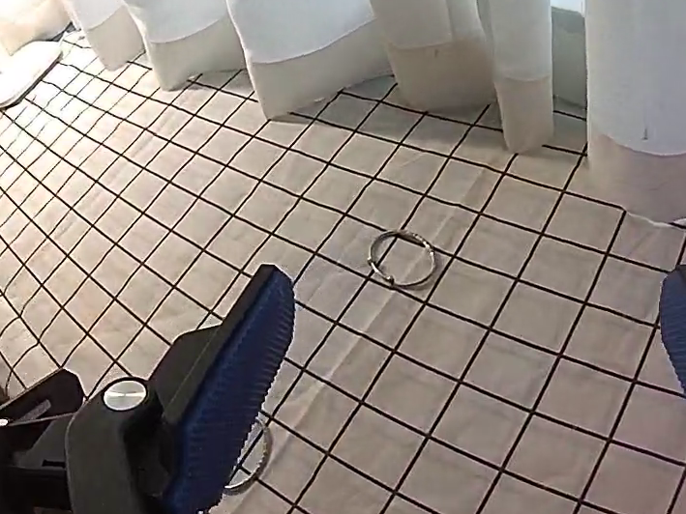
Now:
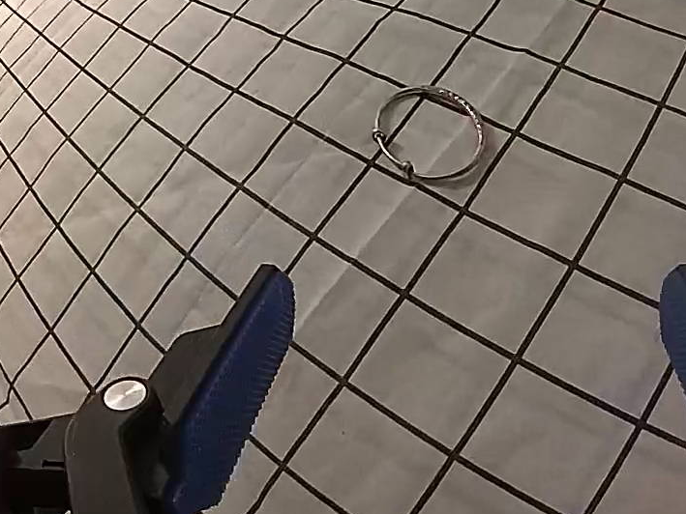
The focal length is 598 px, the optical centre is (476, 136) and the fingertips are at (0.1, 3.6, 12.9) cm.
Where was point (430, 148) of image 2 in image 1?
[403, 268]
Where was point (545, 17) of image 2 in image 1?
[470, 182]
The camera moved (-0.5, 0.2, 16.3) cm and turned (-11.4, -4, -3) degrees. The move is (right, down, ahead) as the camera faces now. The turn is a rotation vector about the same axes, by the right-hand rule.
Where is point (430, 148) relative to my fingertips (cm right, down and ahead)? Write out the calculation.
Match in image 1: (403, 268)
Lens distortion: too large to triangulate
Depth ~ 24.3 cm
Right of the camera = (x - centre x) * depth / focal length = (430 - 476) * 24.3 / 598 = -1.9 cm
Down from the camera = (y - centre y) * depth / focal length = (148 - 136) * 24.3 / 598 = 0.5 cm
Offset = (right, down, depth) - fingertips = (-1.9, 0.5, 24.3) - (0.1, 3.6, 12.9) = (-2.0, -3.1, 11.4) cm
Between the fingers? no
